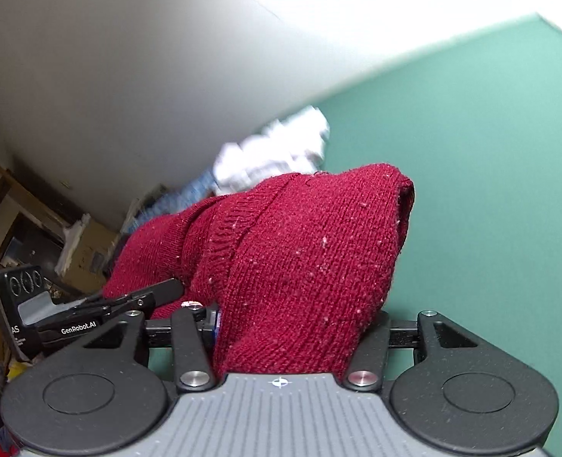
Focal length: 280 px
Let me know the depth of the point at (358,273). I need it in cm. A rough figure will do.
8 centimetres.

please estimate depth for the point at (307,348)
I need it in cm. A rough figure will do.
7 centimetres.

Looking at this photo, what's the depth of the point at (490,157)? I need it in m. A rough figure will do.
0.24 metres.

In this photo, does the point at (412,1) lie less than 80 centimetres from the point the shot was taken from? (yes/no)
Yes.

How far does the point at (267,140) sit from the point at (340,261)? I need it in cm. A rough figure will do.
49 centimetres.

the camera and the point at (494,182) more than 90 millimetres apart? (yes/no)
Yes.

